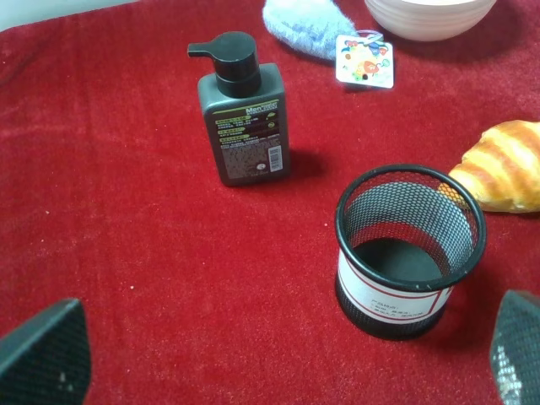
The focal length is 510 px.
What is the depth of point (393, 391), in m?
0.352
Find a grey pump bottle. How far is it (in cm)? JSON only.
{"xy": [242, 96], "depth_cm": 37.8}
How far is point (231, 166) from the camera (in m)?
0.438
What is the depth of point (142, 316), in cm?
39.1
